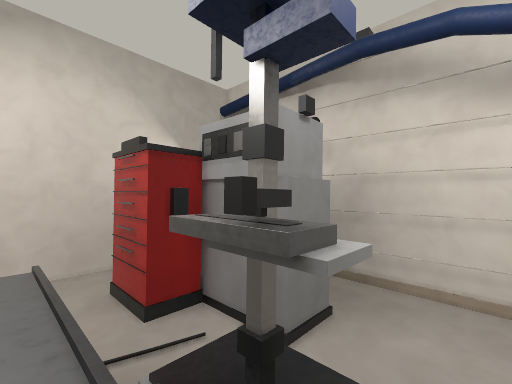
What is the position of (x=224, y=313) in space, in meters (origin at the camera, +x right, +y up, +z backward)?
(-0.315, -1.214, -2.519)

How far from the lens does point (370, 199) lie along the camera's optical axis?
343.0 centimetres

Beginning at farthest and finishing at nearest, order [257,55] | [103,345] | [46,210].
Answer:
[46,210], [103,345], [257,55]

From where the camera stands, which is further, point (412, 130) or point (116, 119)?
point (116, 119)

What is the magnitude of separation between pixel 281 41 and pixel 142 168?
182.4cm

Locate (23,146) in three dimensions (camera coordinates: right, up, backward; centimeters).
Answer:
(-292.7, 57.3, -317.4)

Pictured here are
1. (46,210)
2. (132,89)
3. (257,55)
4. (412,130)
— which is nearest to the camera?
(257,55)

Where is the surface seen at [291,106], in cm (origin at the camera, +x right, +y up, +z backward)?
(61.4, 147.8, -435.8)

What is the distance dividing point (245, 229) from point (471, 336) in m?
2.526

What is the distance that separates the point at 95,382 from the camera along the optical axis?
0.544 meters

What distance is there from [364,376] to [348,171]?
256.9 centimetres

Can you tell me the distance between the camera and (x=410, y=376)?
5.495ft

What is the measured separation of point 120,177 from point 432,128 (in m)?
3.650

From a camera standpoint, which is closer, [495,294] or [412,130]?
[495,294]

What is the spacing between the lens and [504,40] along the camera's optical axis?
2557 mm

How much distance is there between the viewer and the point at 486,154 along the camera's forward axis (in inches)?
103.78

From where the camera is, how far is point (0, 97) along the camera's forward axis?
3025 mm

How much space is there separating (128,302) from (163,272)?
0.533 metres

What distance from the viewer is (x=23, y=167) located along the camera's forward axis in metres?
3.175

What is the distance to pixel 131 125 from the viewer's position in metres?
4.117

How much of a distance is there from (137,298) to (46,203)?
2.038m

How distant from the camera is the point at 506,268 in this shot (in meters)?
2.521

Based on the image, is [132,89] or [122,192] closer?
[122,192]
